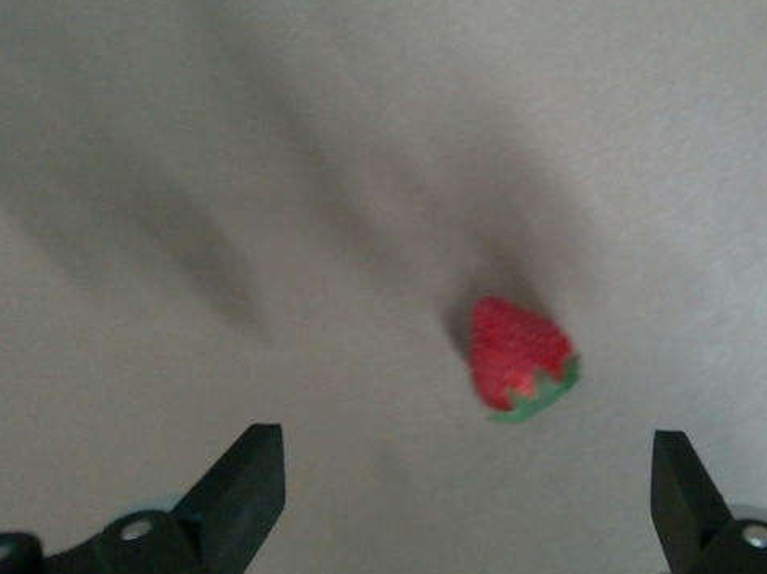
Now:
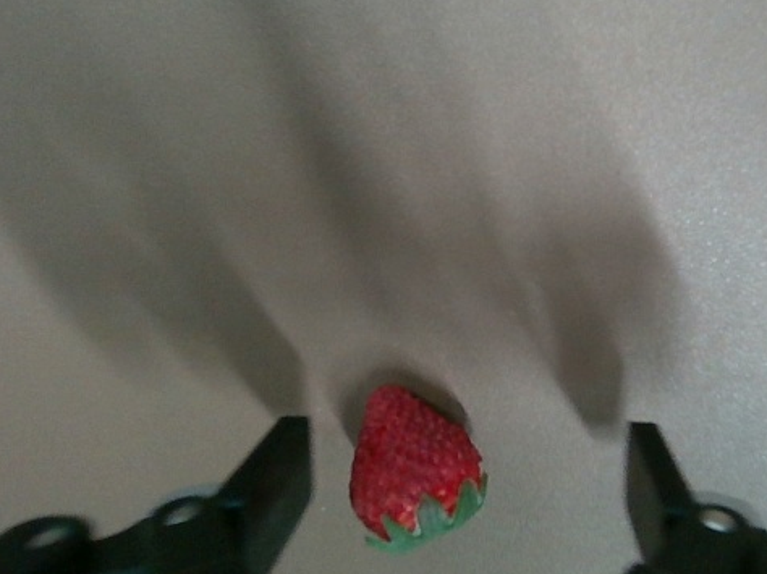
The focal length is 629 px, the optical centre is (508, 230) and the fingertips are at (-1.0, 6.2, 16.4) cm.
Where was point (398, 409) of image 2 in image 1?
[501, 310]
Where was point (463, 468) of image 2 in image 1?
[564, 346]
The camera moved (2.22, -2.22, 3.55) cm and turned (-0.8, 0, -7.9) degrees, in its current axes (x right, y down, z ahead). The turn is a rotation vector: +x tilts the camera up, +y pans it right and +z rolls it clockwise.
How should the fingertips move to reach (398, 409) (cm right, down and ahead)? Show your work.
In image 1: (501, 310)
Lens distortion: small
Corrected for the turn = (501, 310) rotated by (0.8, 0, 7.9) degrees = (491, 299)
Disparity in y = 299 - 409 = -110 px
Pixels from centre = 299 - 230 = 69 px
Depth = (focal length * move down - pixels from centre * move ahead) / disparity = (629 * (-2.22) - 69 * 3.55) / (-110) = (-1396.38 - 244.95) / (-110) = -1641.33 / (-110) = 14.9 cm
Right of the camera = (x - centre x) * depth / focal length = (398 - 508) * 14.9 / 629 = -2.6 cm
Down from the camera = (y - centre y) * depth / focal length = (409 - 230) * 14.9 / 629 = 4.2 cm
Offset = (right, down, depth) - fingertips = (-2.6, 4.2, 14.9) - (-1.0, 6.2, 16.4) = (-1.6, -2.0, -1.5) cm
Would the fingertips close on that exact spot? no
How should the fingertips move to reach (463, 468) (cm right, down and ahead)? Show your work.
In image 1: (564, 346)
Lens distortion: small
Corrected for the turn = (564, 346) rotated by (0.8, 0, 7.9) degrees = (548, 344)
Disparity in y = 344 - 468 = -124 px
Pixels from centre = 344 - 230 = 114 px
Depth = (focal length * move down - pixels from centre * move ahead) / disparity = (629 * (-2.22) - 114 * 3.55) / (-124) = (-1396.38 - 404.7) / (-124) = -1801.08 / (-124) = 14.5 cm
Right of the camera = (x - centre x) * depth / focal length = (463 - 508) * 14.5 / 629 = -1.0 cm
Down from the camera = (y - centre y) * depth / focal length = (468 - 230) * 14.5 / 629 = 5.5 cm
Offset = (right, down, depth) - fingertips = (-1.0, 5.5, 14.5) - (-1.0, 6.2, 16.4) = (0.0, -0.7, -1.9) cm
Would the fingertips close on that exact spot? yes
